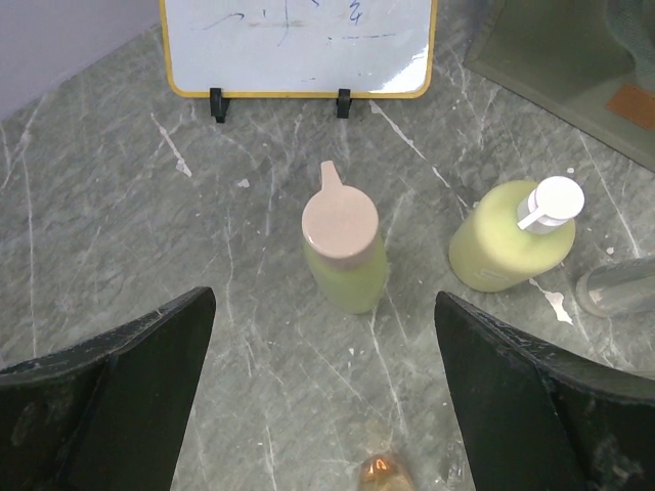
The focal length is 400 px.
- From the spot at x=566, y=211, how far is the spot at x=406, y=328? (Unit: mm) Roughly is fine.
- 197 mm
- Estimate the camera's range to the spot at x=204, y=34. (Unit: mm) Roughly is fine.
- 442 mm
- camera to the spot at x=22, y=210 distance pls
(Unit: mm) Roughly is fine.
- 473 mm
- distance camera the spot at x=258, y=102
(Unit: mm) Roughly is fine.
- 486 mm
